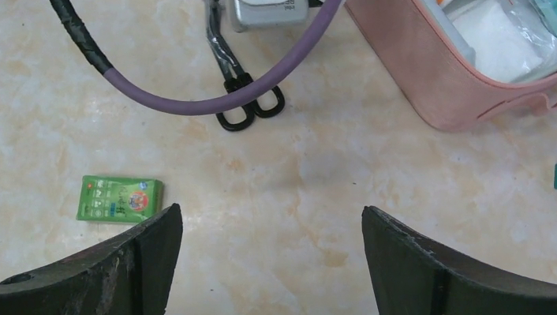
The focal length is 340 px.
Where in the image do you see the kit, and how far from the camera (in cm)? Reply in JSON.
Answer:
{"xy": [450, 81], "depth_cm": 26.1}

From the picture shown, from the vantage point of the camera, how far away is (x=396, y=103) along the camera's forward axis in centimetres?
32.1

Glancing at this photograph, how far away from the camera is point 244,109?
0.304m

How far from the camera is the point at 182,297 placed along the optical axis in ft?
0.857

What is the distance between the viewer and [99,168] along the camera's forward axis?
0.284 metres

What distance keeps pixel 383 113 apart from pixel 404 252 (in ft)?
0.773

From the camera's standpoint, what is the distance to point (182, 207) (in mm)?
280

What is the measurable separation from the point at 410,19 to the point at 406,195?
5.66 inches

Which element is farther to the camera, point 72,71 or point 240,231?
point 72,71

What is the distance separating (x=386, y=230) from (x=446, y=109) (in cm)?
21.0

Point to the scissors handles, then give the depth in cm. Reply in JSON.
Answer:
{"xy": [249, 115], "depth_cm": 30.3}

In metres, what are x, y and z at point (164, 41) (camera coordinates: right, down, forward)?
(-0.106, -0.108, 0.321)

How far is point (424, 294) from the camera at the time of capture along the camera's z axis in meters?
0.086

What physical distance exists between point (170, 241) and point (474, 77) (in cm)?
23.0

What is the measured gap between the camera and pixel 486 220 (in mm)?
296

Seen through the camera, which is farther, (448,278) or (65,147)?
(65,147)

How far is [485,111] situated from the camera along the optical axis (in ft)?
0.902

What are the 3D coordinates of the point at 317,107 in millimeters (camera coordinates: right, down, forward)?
(36, -45, 314)
